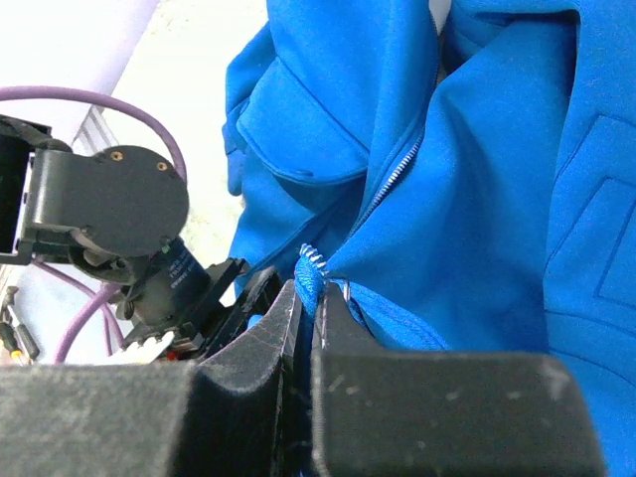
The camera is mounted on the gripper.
How far away from the viewer does point x=614, y=385 sit? Round it. Say it as you would aloud. Twenty-one centimetres
How far away from the viewer does point x=596, y=261 sit? Round it. Say it as you would aloud. Twenty-one centimetres
How far away from the viewer does point x=273, y=295 sit? Round it. Say it as you would aloud. Thirty-four centimetres
